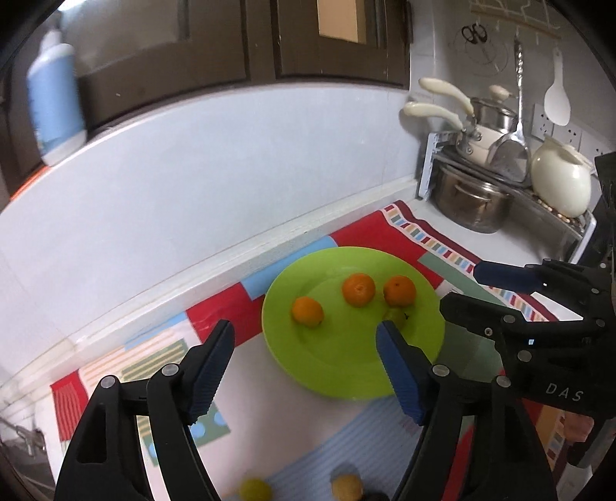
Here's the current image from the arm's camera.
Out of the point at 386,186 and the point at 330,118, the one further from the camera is the point at 386,186.
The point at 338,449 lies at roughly 16.3 centimeters from the camera.
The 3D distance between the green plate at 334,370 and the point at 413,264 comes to 20.8 centimeters.
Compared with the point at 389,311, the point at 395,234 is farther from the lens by 14.1 centimeters.
